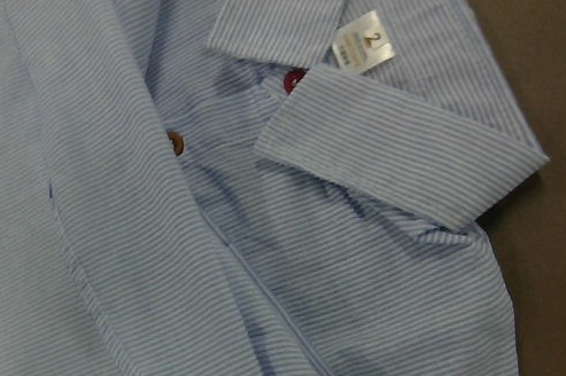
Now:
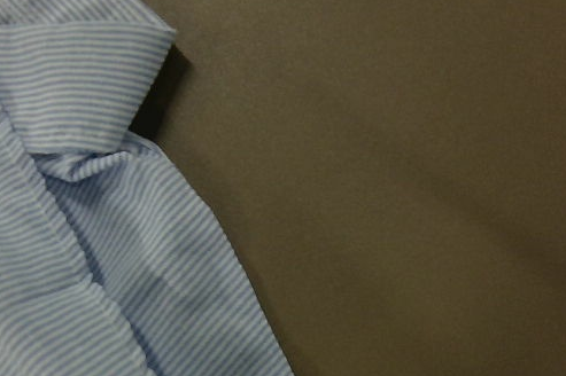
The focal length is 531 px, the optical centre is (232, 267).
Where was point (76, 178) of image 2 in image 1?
[422, 239]
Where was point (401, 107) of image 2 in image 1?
out of view
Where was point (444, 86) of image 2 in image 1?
out of view
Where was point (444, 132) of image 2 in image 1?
out of view
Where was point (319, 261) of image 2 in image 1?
out of view
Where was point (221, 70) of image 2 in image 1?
out of view
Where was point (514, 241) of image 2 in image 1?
out of view
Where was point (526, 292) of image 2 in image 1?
out of view
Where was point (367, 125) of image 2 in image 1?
out of view
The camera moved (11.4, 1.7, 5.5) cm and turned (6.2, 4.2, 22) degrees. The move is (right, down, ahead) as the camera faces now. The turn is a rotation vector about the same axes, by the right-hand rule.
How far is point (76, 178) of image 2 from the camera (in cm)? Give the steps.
Match in image 1: (422, 239)
Lens distortion: small
Without the rotation = (422, 239) rotated by (-6.2, -4.2, -22) degrees = (366, 235)
Disparity in x = 366 - 76 = 290 px
Pixels from centre = 366 - 232 = 134 px
Depth = (focal length * move right - pixels from centre * move ahead) / disparity = (531 * 11.4 - 134 * 5.5) / 290 = (6053.4 - 737) / 290 = 5316.4 / 290 = 18.3 cm
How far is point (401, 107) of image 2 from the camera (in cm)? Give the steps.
Match in image 1: out of view, so can't triangulate
Depth by eye: about 17.0 cm
